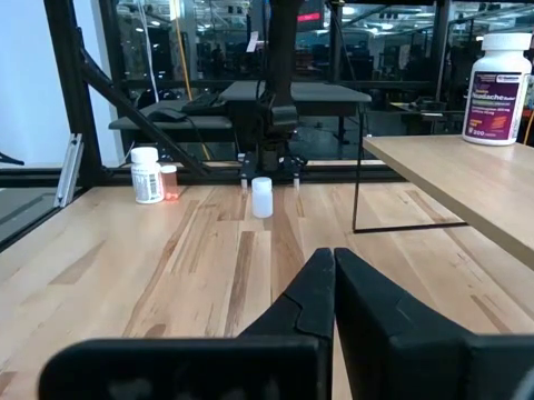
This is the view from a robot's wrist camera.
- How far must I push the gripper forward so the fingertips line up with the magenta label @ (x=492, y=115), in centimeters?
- 34.3 centimeters.
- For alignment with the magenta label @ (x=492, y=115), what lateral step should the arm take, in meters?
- Right: 0.218 meters.
